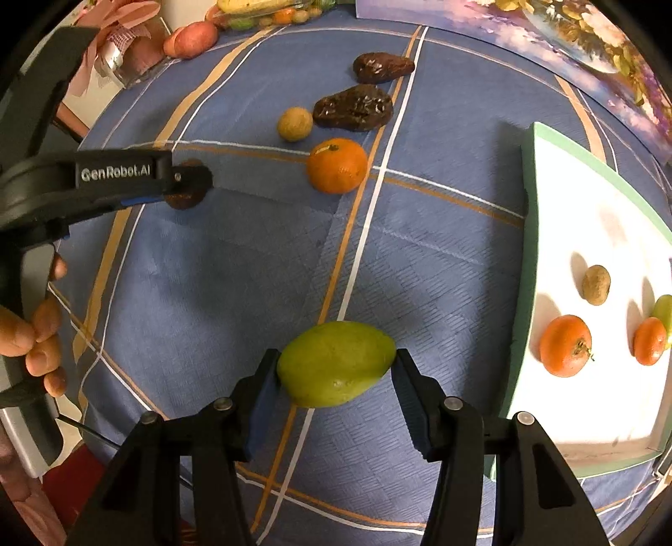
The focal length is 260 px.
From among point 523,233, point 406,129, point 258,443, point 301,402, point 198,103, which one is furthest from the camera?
point 198,103

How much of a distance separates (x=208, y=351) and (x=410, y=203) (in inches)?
6.13

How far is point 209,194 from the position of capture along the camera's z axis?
16.9cm

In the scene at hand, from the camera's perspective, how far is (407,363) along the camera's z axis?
97 mm

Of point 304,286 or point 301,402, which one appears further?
point 304,286

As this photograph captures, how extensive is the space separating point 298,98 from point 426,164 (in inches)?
4.93

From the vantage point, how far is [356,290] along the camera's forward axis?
0.141m

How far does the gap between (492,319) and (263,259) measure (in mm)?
140

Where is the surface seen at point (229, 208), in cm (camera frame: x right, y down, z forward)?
(-7.4, -5.6, 16.3)

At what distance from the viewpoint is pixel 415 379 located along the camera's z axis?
8.7 cm

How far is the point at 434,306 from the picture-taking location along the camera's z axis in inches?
5.25

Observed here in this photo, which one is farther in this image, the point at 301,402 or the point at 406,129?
the point at 406,129

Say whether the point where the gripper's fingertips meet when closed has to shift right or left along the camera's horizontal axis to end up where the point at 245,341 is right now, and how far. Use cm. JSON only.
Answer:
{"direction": "left", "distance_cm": 5.4}

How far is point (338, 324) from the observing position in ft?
0.356

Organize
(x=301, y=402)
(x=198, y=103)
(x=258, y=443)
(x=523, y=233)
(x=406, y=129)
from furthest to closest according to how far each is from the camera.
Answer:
(x=198, y=103), (x=406, y=129), (x=523, y=233), (x=301, y=402), (x=258, y=443)

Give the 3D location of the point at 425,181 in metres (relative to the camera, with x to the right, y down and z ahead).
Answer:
(0.058, -0.068, 0.147)

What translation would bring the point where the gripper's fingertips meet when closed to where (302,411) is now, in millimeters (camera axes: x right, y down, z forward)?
(-19, 32, 2)

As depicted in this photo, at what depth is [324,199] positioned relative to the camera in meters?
0.154

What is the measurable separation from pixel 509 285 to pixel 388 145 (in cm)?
12.1

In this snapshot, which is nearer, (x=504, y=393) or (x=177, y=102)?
(x=504, y=393)

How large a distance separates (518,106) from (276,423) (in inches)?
12.56

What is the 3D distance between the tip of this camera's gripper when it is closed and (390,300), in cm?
4.3

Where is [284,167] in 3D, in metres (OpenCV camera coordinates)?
(-0.035, -0.084, 0.163)

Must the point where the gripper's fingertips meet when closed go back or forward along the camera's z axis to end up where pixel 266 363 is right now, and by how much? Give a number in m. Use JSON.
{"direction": "back", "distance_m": 0.030}

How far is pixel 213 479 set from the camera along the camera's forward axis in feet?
0.140

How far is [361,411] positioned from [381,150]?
16.4 cm

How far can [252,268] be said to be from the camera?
0.152 meters
